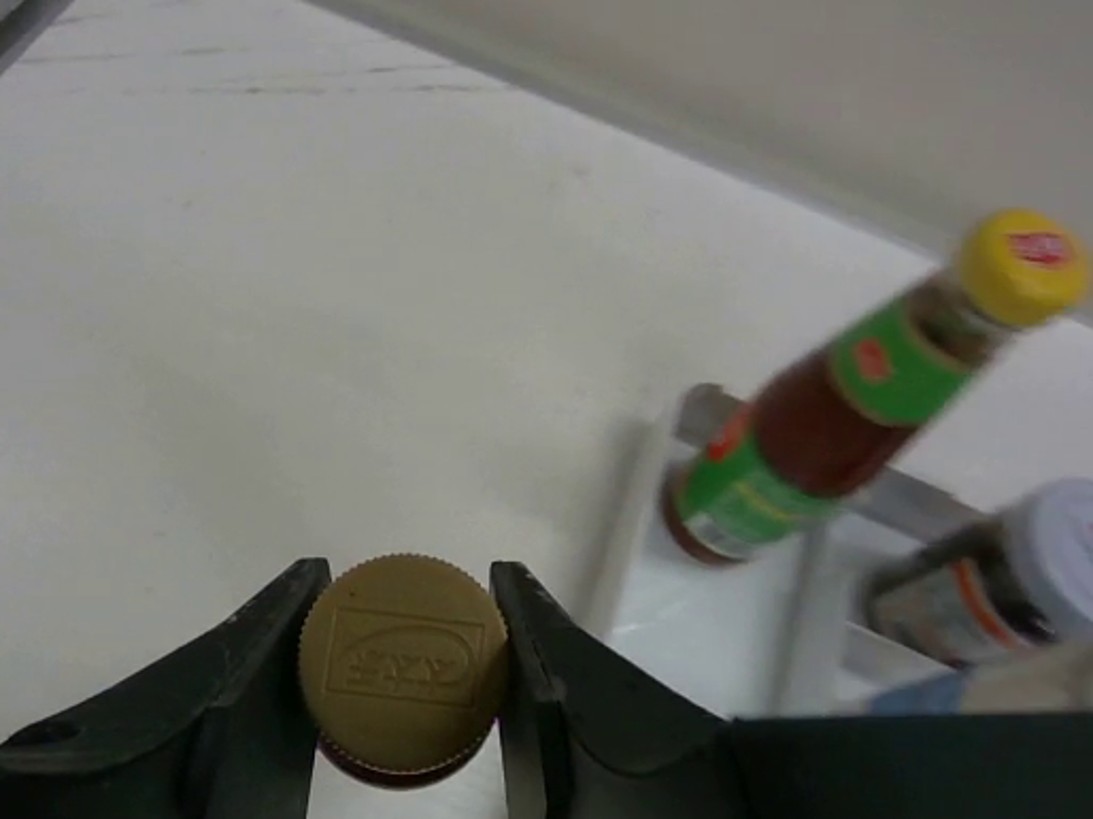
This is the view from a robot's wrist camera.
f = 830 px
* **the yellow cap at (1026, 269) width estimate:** 0.03m
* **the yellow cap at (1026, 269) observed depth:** 0.22m
